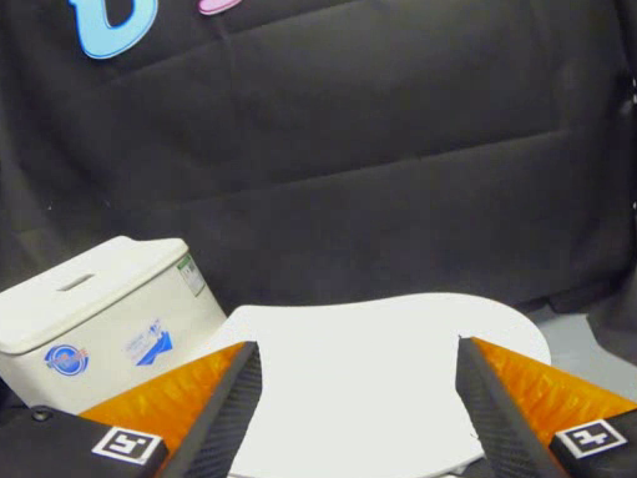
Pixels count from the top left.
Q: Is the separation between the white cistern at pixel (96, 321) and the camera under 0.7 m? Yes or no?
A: Yes
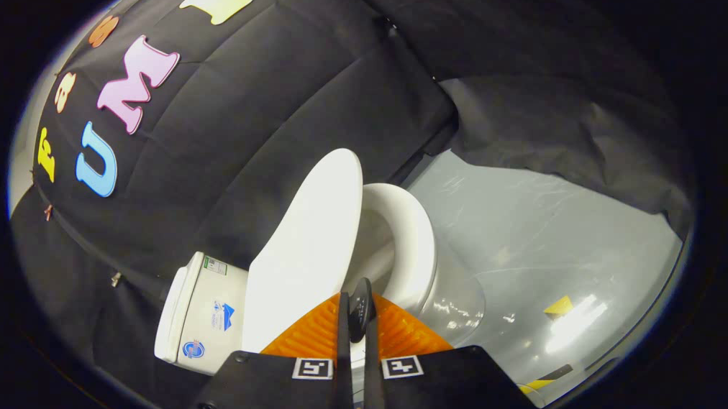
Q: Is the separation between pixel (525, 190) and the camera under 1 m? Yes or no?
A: Yes
